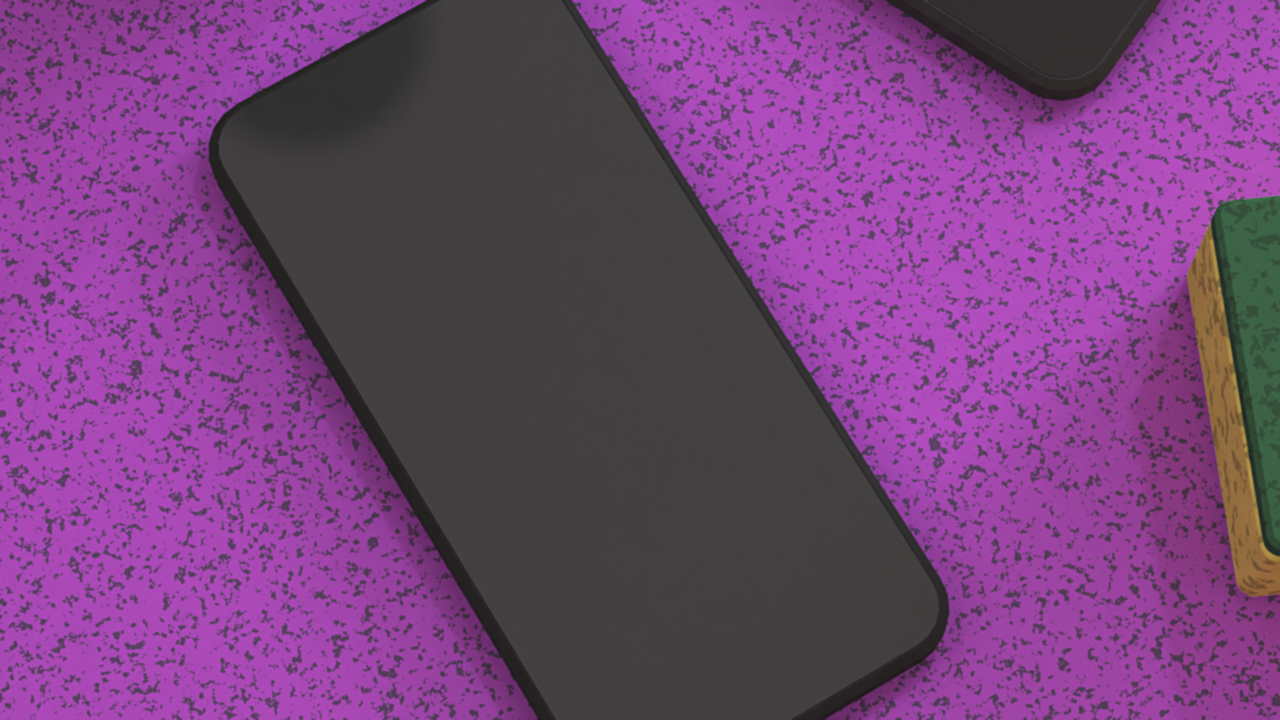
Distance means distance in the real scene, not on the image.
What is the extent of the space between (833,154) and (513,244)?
6.3cm

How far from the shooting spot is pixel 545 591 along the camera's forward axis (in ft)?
2.227

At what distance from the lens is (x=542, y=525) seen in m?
0.682

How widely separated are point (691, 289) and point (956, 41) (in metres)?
0.070

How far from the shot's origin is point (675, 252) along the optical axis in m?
0.698

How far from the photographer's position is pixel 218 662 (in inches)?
26.88

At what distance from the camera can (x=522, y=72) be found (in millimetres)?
707

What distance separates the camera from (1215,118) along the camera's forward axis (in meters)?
0.715

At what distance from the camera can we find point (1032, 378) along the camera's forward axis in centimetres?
70.0

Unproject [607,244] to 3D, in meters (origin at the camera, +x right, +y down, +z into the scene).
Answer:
(-0.006, -0.021, 0.698)

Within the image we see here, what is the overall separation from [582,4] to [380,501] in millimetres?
102

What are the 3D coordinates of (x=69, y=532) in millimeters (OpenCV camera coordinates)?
(-102, 31, 690)

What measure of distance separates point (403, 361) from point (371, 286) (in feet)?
0.050

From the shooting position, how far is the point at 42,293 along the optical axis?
703 mm

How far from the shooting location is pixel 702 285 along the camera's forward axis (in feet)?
2.283

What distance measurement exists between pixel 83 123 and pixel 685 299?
0.117 meters

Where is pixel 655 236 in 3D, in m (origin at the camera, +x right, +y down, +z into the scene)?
(0.003, -0.022, 0.698)

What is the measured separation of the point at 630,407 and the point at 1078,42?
10.8 cm
